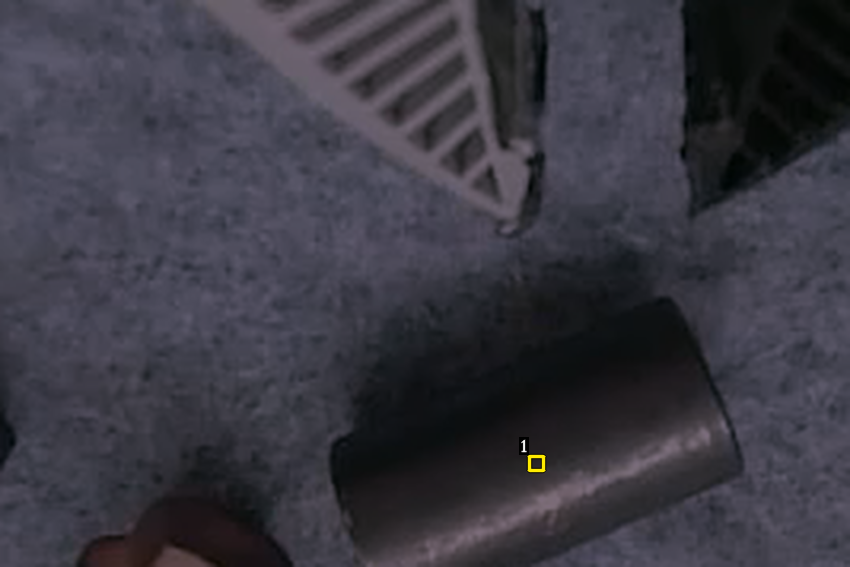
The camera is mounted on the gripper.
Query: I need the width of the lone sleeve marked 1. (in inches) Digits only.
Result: 0.7
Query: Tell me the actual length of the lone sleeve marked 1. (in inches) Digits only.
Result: 1.3
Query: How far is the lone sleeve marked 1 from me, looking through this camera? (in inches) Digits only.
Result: 4.9
